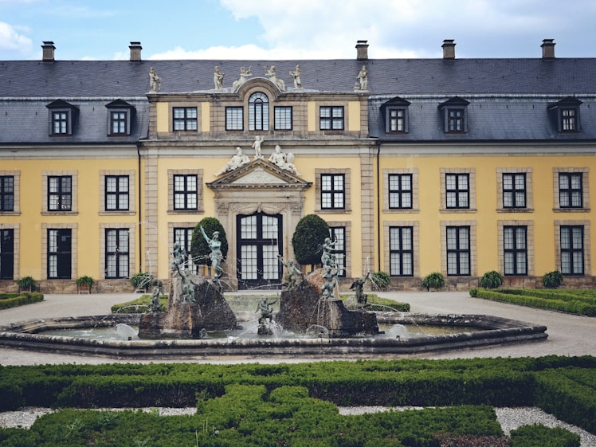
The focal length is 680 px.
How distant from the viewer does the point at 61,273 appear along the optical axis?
3469 centimetres

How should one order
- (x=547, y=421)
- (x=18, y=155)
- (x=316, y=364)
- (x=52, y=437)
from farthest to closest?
(x=18, y=155)
(x=316, y=364)
(x=547, y=421)
(x=52, y=437)

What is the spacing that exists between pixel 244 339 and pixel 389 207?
76.8 ft

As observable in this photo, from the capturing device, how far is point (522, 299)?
83.1 ft

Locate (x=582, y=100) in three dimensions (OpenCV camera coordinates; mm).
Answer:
(15439, -6665, 37938)

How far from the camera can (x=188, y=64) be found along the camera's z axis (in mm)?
39427

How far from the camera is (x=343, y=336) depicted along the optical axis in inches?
611

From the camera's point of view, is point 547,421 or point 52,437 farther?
point 547,421

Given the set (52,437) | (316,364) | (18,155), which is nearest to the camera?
(52,437)

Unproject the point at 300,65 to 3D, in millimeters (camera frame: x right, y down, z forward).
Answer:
(154, -9125, 39506)

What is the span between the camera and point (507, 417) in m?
9.42

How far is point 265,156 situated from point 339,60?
29.9 ft

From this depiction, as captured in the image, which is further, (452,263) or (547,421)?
(452,263)

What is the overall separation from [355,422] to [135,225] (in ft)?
93.2

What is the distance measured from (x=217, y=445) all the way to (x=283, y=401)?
74.8 inches

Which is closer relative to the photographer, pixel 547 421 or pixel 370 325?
pixel 547 421

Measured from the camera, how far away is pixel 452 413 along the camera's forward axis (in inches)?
341

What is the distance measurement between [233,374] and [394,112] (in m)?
27.9

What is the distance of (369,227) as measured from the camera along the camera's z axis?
35.4 m

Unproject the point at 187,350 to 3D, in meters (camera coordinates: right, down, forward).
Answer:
(-2.15, 2.49, 13.22)

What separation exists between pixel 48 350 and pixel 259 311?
7776mm

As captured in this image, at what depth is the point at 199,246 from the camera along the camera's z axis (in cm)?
3254

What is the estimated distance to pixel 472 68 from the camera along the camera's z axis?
40529 millimetres
